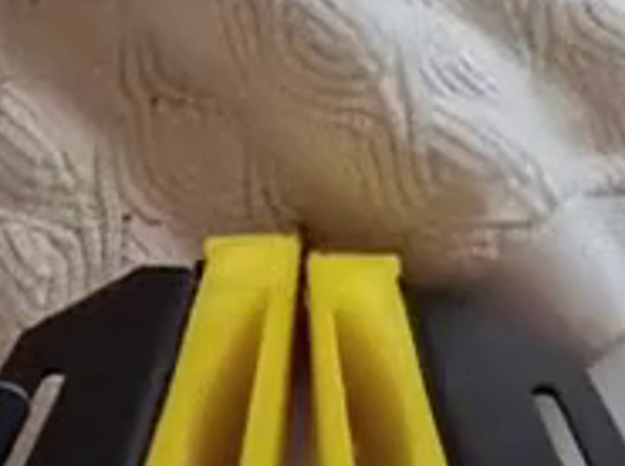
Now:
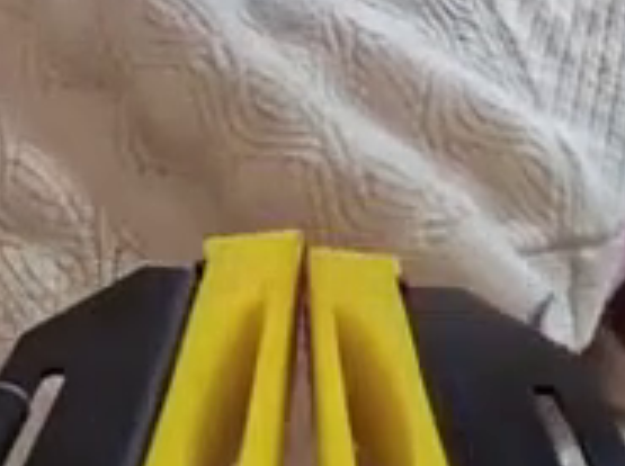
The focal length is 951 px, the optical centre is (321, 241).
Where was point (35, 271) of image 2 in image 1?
[24, 253]
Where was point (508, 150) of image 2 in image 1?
[620, 63]
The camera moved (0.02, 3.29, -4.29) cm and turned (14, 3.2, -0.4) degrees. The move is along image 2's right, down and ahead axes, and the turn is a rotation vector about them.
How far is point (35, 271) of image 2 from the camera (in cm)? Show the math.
In image 1: (24, 253)
Lens distortion: too large to triangulate
Depth by eye ≈ 19.5 cm
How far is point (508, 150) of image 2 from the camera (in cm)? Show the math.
In image 1: (620, 63)
Lens distortion: too large to triangulate
Depth by eye ≈ 24.8 cm
